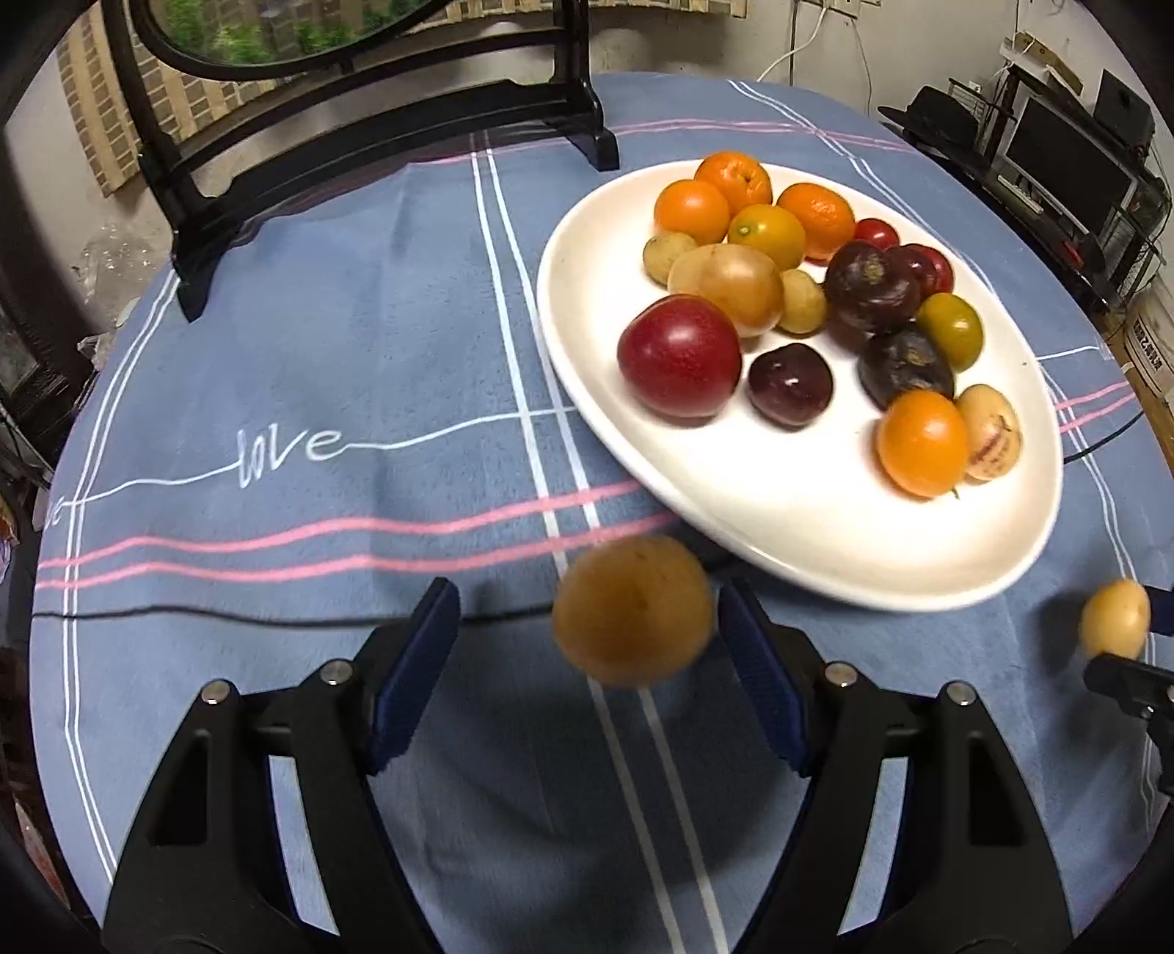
Operator: What's farther from the viewpoint: the white plate or the black wooden stand?
Robot: the black wooden stand
Operator: How far is the tan round fruit from where the picture was taken? No need to be exact.
Robot: 4 inches
Operator: What's the 3D distance the black wooden stand at (382, 140) to the tan round fruit at (632, 610)? No need to be exact.
Robot: 14 inches
